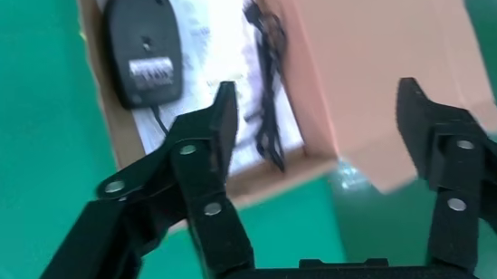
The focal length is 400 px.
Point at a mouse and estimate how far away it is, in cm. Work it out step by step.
Position in the image: (143, 44)
Opposite edges: (106, 49), (179, 37)
Size in pixels = √((179 - 106)² + (49 - 37)²) = 74 px
True size ≈ 5.9 cm
Depth = focal length × true size / size in pixels = 400 × 5.9 / 74 = 31.9 cm
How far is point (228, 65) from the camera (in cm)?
38.4
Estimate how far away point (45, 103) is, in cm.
30.6
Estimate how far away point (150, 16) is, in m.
0.333
